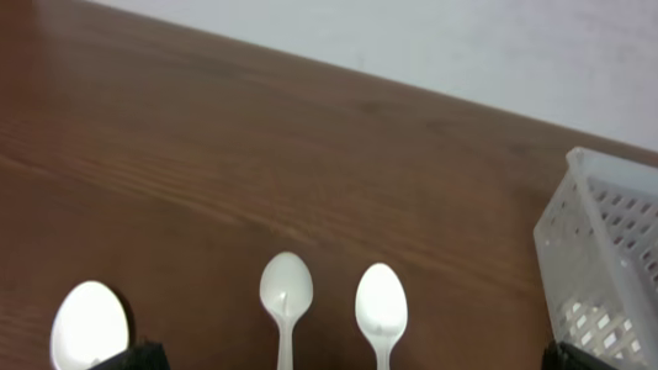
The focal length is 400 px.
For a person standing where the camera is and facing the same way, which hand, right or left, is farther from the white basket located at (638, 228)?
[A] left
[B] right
[A] left
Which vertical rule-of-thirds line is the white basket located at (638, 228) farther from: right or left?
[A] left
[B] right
[A] left
